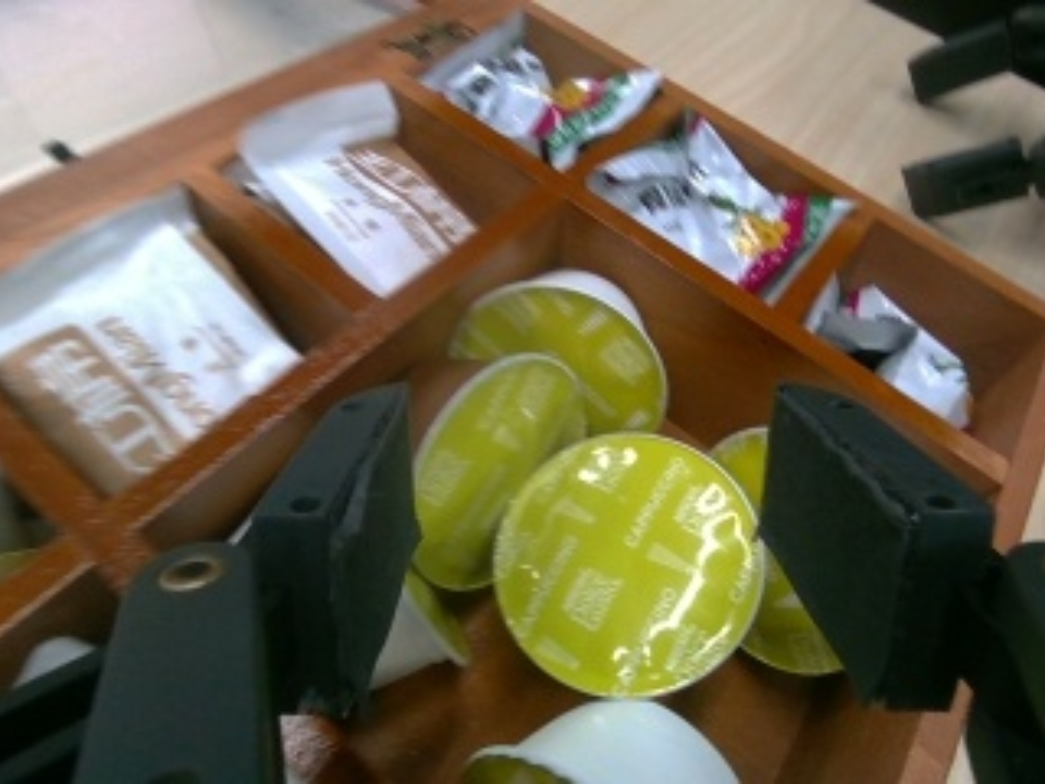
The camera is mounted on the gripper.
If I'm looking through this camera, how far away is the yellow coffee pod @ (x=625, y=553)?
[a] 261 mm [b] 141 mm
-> [b]
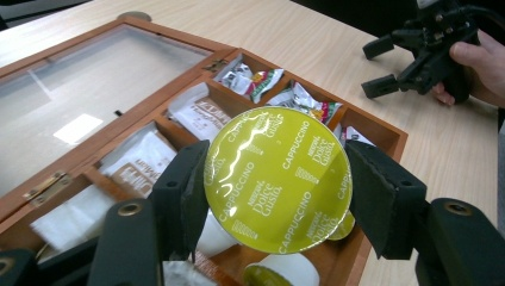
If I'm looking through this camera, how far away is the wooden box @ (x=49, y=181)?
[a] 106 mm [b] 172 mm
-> [b]
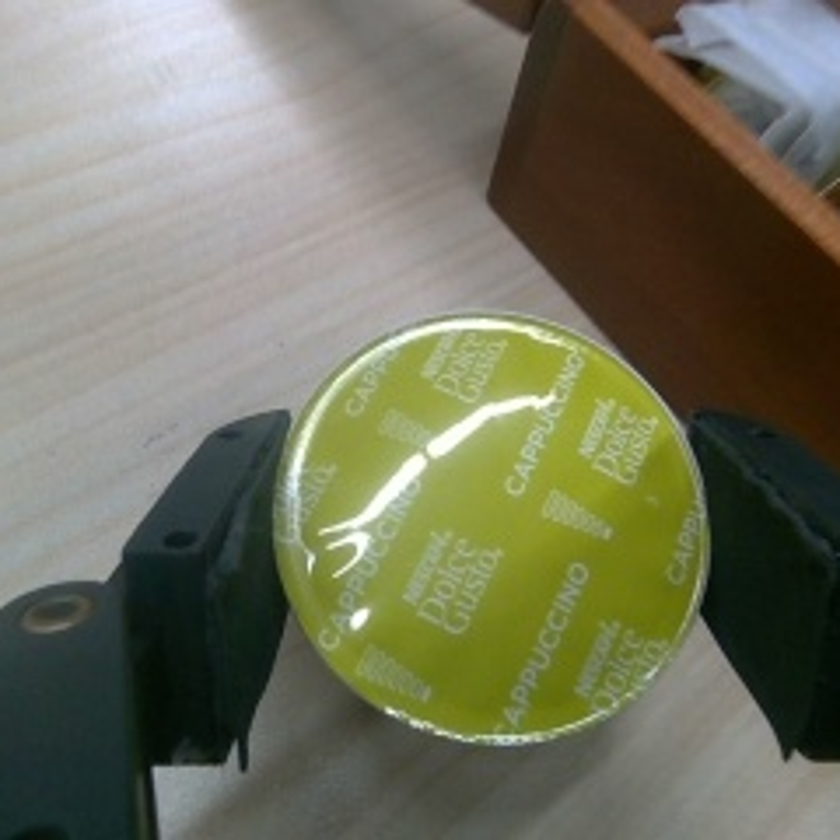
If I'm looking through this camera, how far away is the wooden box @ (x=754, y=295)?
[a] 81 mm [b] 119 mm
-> [b]
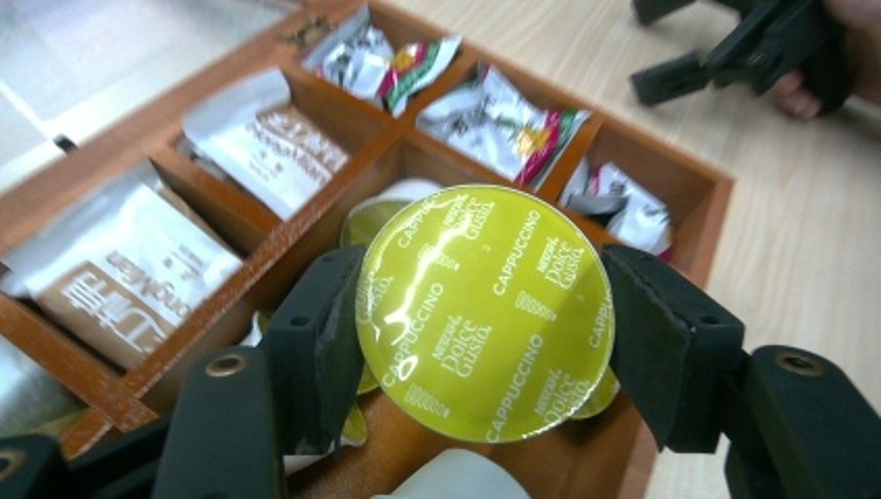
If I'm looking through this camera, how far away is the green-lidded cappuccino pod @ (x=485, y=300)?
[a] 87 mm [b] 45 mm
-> [a]
